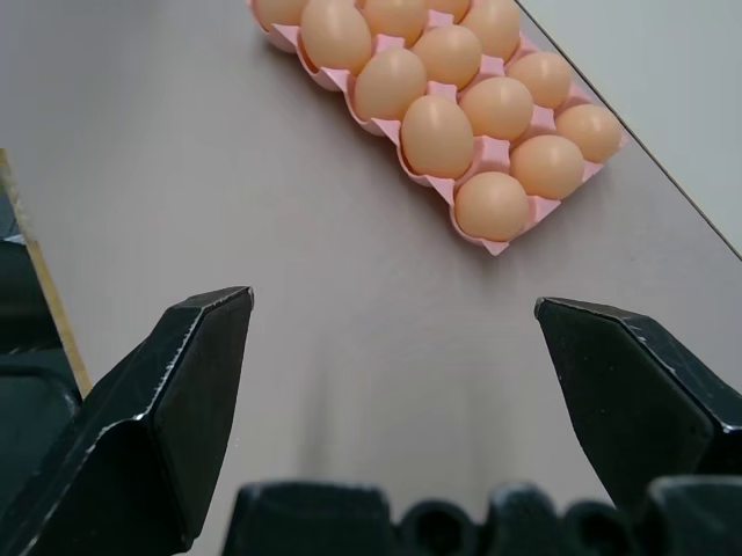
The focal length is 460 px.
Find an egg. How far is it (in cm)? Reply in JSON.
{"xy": [436, 127], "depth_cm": 24.2}
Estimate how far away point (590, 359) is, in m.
0.08
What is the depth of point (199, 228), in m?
0.24
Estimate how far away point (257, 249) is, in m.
0.24
